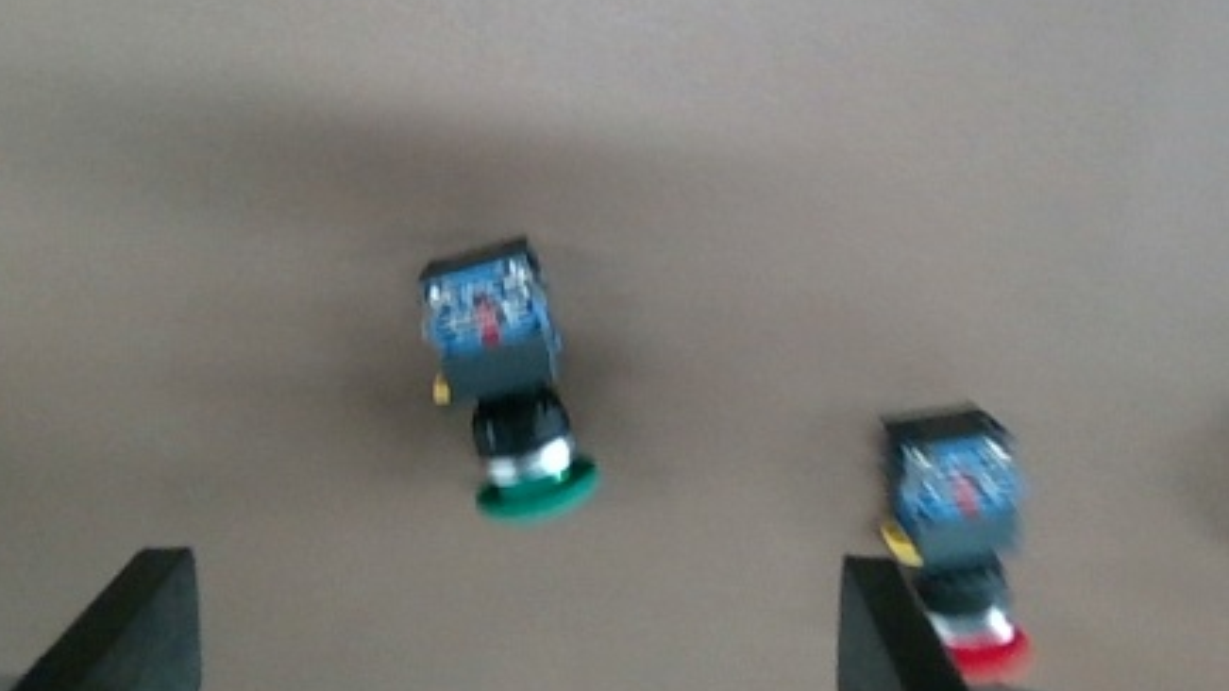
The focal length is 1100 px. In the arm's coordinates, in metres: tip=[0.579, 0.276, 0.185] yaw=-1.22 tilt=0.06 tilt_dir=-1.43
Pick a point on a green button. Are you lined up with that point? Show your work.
Green button: pixel (502, 380)
Where the gripper would land: (530, 322)
Error right in the image ≈ -0.008 m
Error up in the image ≈ -0.017 m
Image right, in the arm's axes = (cos(yaw), sin(yaw)) = (cos(-1.22), sin(-1.22)) = (0.344, -0.939)
Image up, in the arm's axes = (-sin(yaw), cos(yaw)) = (0.939, 0.344)
Move = error right × image right + error up × image up = -0.008 × (0.344, -0.939) + (-0.017) × (0.939, 0.344) = (-0.019, 0.002) m
Target = tip + move = (0.579, 0.276) + (-0.019, 0.002) = (0.560, 0.278) m
Length of the move = √((-0.019)² + 0.002²) = 0.019 m
Lined up (within 0.02 m)? 0.019 < 0.02, so yes
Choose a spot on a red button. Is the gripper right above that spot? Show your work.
Red button: pixel (955, 536)
Where the gripper would land: (530, 322)
Error right in the image ≈ 0.130 m
Error up in the image ≈ -0.071 m
Image right, in the arm's axes = (cos(yaw), sin(yaw)) = (cos(-1.22), sin(-1.22)) = (0.344, -0.939)
Image up, in the arm's axes = (-sin(yaw), cos(yaw)) = (0.939, 0.344)
Move = error right × image right + error up × image up = 0.130 × (0.344, -0.939) + (-0.071) × (0.939, 0.344) = (-0.022, -0.146) m
Target = tip + move = (0.579, 0.276) + (-0.022, -0.146) = (0.557, 0.130) m
Length of the move = √((-0.022)² + (-0.146)²) = 0.148 m
Lined up (within 0.02 m)? 0.148 ≥ 0.02, so no
